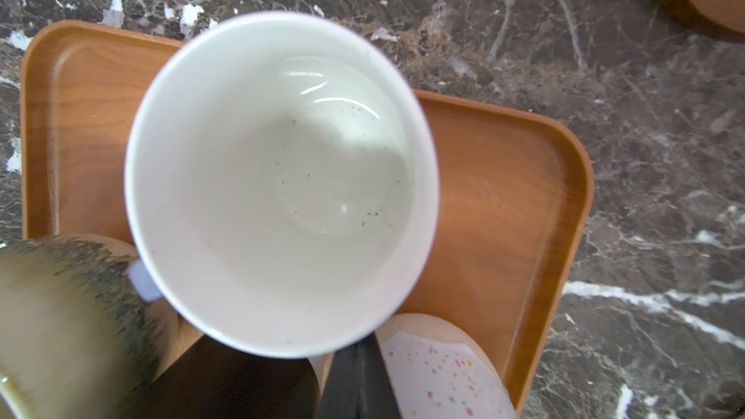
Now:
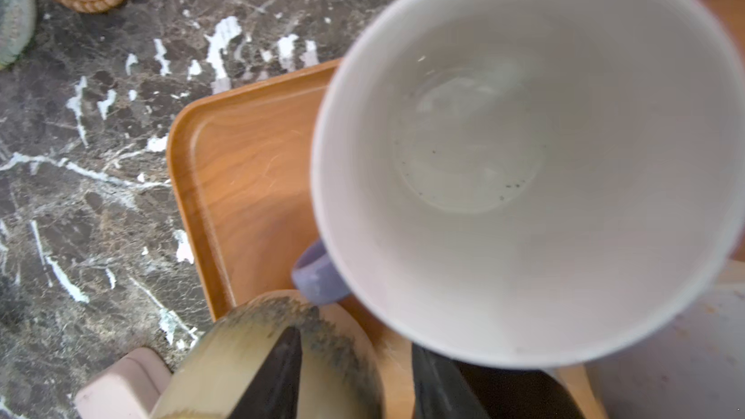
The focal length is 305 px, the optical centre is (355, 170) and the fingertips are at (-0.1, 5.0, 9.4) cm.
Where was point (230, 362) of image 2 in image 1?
out of view
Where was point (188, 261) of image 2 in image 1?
[18, 174]
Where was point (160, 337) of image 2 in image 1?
out of view
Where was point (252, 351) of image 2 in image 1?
[28, 282]
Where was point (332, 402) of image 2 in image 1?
[95, 349]
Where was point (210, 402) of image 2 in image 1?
out of view
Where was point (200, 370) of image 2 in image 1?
out of view
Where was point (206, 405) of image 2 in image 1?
out of view
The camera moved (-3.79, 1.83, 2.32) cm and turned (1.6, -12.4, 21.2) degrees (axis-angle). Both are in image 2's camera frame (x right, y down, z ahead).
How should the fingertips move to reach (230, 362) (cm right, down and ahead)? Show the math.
Same point in image 1: out of view, so can't triangulate
Estimated depth ≈ 11.8 cm
Right of the camera ≈ -4.9 cm
Down from the camera ≈ 7.0 cm
Offset = (right, down, depth) - fingertips = (-4.9, 7.0, 11.8) - (-0.1, 5.0, 9.4) = (-4.8, 2.0, 2.4) cm
If I closed now, would that point be between the fingertips? no
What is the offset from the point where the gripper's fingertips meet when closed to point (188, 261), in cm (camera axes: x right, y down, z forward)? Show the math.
Same point in image 1: (18, 174)
Lens distortion: small
Corrected for the turn = (18, 174) rotated by (-1.6, 12.4, -21.2) degrees = (156, 271)
Parallax in x = 156 - 188 = -32 px
Pixels from centre = 156 - 355 = -199 px
Depth = (focal length * move right - pixels from centre * move ahead) / parallax = (305 * (-3.79) - (-199) * 2.32) / (-32) = (-1155.95 - (-461.68)) / (-32) = -694.27 / (-32) = 21.7 cm
Right of the camera ≈ -11.9 cm
Down from the camera ≈ 6.1 cm
Offset = (right, down, depth) - fingertips = (-11.9, 6.1, 21.7) - (-0.1, 5.0, 9.4) = (-11.8, 1.1, 12.3) cm
If I closed now, would that point be between the fingertips? no
